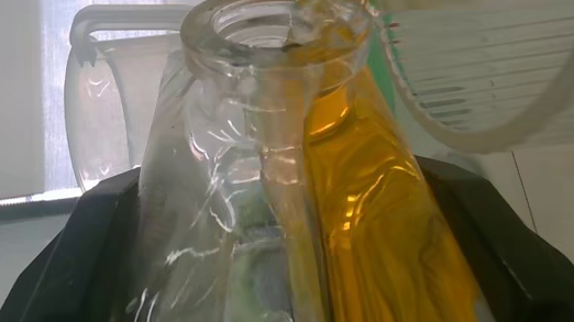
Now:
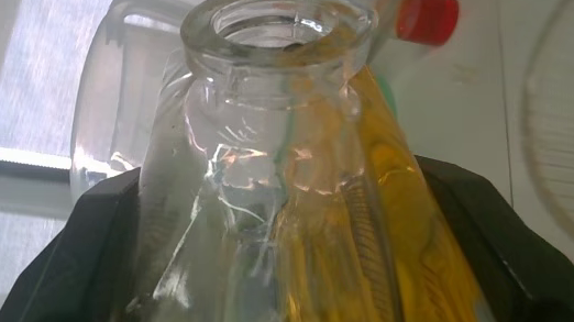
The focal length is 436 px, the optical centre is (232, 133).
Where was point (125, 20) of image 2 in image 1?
[91, 37]
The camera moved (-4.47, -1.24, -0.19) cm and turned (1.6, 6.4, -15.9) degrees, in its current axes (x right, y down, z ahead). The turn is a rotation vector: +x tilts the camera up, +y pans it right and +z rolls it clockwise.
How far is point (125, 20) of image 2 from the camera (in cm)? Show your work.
Same point in image 1: (91, 37)
Lens distortion: small
Without the rotation = (91, 37) rotated by (-1.6, -6.4, 15.9) degrees = (69, 3)
Shift in x = 69 − 125 = -56 px
Pixels from centre = 69 − 232 = -163 px
Depth = (focal length × move right − pixels from centre × move ahead) ÷ shift = (436 × (-4.47) − (-163) × (-0.19)) ÷ (-56) = (-1948.92 − 30.97) ÷ (-56) = -1979.89 ÷ (-56) = 35.4 cm
